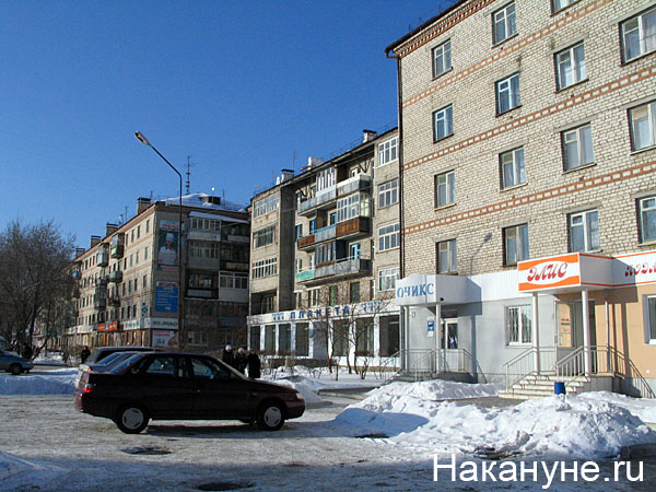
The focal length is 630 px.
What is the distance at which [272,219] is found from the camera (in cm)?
5750

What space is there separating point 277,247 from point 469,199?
1254 inches

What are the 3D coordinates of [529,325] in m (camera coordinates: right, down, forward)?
(7.23, 2.84, 22.52)

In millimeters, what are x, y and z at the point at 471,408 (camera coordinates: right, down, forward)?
(2990, 3377, 13062)

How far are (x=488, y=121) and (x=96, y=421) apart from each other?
18.5 meters

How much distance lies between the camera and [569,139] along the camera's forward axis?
21953 mm

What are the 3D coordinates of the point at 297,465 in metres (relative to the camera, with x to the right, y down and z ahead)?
(-0.43, 3.13, 8.97)

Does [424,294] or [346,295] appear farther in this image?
[346,295]

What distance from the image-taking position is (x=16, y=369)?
3606cm

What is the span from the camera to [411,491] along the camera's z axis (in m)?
7.31

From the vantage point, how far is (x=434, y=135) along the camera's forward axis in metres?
28.2

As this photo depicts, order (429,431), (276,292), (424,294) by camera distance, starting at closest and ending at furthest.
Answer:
(429,431), (424,294), (276,292)

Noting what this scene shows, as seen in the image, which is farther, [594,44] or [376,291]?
[376,291]

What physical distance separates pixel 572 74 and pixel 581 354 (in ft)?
31.8

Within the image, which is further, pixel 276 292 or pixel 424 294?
pixel 276 292

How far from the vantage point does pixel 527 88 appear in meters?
23.7

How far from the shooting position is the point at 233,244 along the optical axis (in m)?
66.5

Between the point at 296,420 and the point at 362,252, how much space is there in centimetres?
3138

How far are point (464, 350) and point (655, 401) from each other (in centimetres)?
874

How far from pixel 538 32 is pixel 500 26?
2.39m

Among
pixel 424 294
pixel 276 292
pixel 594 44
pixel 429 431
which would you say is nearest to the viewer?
pixel 429 431

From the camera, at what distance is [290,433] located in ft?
40.5

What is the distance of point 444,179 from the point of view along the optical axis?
90.0ft
